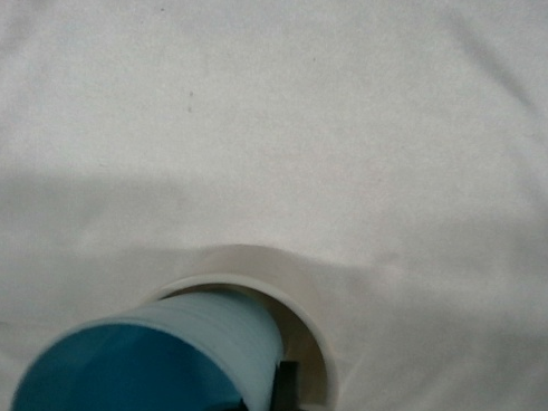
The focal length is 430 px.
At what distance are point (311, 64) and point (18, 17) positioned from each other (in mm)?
162

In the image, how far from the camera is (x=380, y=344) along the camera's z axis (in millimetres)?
251

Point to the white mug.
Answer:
(309,337)

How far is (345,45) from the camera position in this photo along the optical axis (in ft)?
0.785

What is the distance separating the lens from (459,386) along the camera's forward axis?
0.818 ft

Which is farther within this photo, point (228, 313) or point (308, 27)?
point (308, 27)

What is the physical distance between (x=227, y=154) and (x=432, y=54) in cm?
12.6

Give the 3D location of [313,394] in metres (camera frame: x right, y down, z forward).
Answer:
(0.020, 0.096, 0.212)

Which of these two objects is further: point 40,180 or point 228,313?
point 40,180

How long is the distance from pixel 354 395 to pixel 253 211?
5.04 inches

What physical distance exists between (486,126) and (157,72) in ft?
0.606

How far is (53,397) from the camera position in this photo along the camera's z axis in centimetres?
14.8

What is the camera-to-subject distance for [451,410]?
0.823ft

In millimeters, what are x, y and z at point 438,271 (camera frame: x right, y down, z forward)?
(96, 39, 245)

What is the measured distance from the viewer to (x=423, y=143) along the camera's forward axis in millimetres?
240

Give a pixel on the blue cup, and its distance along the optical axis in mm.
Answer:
(155,381), 195 mm

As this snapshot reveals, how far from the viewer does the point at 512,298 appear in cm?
24.3

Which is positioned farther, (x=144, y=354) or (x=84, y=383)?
(x=144, y=354)

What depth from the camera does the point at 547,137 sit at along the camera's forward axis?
0.234 metres
